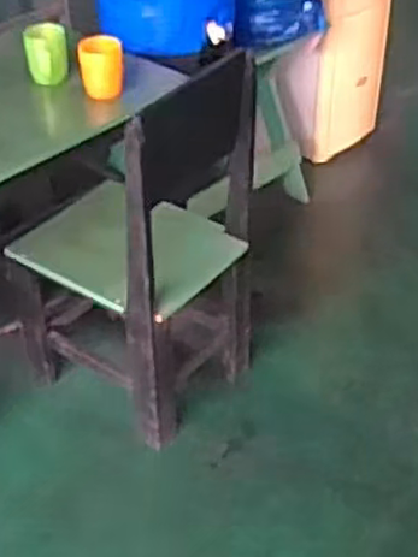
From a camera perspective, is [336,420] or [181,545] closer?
[181,545]

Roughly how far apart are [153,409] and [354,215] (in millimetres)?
1129

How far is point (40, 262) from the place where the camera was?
5.736ft

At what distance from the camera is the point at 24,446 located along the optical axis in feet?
5.933

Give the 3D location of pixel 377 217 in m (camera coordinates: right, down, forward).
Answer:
(0.502, -0.180, 2.566)

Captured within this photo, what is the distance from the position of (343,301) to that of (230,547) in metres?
0.829

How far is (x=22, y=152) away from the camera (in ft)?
6.162

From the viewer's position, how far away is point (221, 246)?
1711 mm

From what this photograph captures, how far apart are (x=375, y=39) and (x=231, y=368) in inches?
45.96

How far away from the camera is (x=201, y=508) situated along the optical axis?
167.1 cm

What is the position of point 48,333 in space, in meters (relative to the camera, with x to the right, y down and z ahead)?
(-0.346, 0.120, 1.818)

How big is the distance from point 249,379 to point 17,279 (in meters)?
0.557

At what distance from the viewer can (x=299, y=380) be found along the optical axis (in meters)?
1.914

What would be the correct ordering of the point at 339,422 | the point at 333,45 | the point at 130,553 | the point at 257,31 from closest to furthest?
the point at 130,553, the point at 339,422, the point at 257,31, the point at 333,45

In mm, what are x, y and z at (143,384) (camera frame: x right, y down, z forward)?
(-129, 211, 1670)

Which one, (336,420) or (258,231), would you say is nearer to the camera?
(336,420)

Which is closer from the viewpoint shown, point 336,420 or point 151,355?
point 151,355

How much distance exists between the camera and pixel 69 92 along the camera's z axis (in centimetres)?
185.1

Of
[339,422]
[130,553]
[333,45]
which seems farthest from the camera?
[333,45]

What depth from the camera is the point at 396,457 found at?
1766 millimetres

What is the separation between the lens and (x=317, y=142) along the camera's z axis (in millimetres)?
2553

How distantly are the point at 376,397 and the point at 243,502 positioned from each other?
1.293ft

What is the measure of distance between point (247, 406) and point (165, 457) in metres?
0.224
